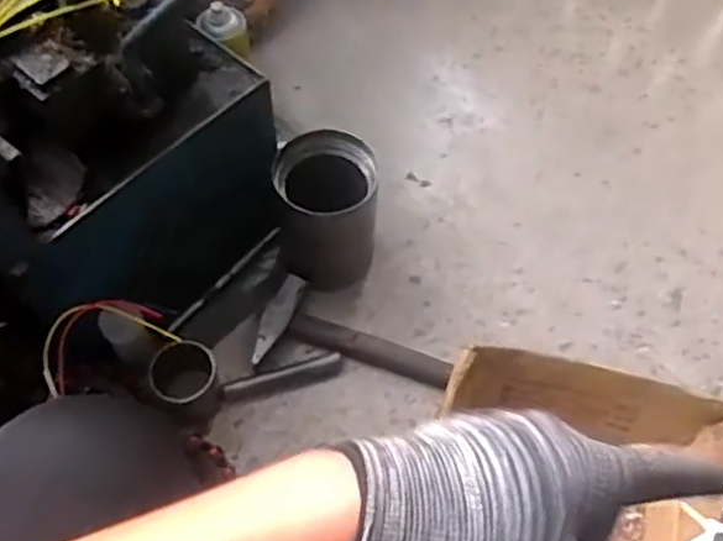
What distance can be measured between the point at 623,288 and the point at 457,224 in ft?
0.74

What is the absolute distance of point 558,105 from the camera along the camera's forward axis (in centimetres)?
112.0

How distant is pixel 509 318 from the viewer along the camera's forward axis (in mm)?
938

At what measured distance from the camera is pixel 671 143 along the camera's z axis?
1.09 meters

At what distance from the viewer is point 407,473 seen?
0.30 m

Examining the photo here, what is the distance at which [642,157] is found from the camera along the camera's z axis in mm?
1061

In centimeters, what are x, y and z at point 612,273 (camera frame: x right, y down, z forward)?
(32.4, 0.4, 97.2)

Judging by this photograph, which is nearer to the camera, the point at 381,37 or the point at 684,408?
the point at 684,408

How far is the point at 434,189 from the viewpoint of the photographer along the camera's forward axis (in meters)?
1.03

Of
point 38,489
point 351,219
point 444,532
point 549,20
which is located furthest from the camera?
point 549,20

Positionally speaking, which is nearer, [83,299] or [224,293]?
[83,299]

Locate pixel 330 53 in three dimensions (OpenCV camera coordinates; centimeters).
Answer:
(-5.1, -36.0, 124.1)

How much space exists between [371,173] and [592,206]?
0.35 m

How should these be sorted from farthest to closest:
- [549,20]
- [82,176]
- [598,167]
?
[549,20] → [598,167] → [82,176]

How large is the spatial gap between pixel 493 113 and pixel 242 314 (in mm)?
478

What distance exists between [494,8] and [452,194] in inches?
15.92

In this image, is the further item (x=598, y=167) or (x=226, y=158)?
(x=598, y=167)

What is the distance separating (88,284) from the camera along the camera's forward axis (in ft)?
2.46

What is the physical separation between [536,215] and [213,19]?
1.643 ft

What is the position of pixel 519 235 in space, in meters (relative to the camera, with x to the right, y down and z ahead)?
(0.211, -0.047, 1.004)

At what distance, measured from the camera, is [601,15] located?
47.94 inches

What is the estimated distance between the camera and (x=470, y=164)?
1.06m

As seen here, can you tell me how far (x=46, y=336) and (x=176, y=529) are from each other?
0.50 meters
